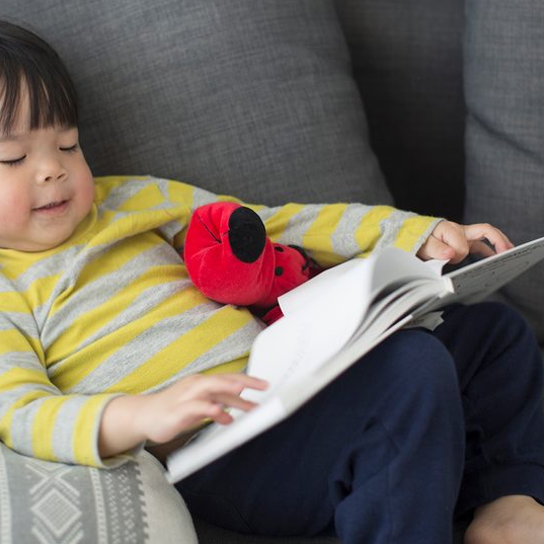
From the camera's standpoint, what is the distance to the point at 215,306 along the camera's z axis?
3.75 feet

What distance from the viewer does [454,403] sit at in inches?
36.6

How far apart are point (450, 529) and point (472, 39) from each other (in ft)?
2.55

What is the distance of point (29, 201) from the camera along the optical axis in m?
1.07

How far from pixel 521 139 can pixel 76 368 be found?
28.7 inches

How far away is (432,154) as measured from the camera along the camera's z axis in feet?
5.38

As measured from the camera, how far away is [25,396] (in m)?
0.94

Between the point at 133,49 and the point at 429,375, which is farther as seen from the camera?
the point at 133,49

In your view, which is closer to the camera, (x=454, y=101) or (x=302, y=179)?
(x=302, y=179)

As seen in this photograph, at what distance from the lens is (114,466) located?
91cm

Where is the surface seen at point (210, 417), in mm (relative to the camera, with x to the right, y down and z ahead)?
(-59, 138, 861)

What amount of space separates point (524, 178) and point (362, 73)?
393 mm

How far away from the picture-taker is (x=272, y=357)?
35.0 inches

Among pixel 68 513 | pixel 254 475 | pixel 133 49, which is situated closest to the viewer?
pixel 68 513

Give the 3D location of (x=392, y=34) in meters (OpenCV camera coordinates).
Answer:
(0.21, -0.41, 1.57)

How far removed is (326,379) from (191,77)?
656 millimetres

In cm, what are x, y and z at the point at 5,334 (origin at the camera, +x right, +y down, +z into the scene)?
(-30, 7, 103)

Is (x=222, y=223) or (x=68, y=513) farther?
(x=222, y=223)

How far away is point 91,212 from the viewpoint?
1.17 m

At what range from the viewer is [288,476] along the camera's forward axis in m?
1.03

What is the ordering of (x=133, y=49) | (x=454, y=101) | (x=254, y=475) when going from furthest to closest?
(x=454, y=101)
(x=133, y=49)
(x=254, y=475)

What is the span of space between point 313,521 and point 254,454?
4.0 inches

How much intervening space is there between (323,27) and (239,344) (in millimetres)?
555
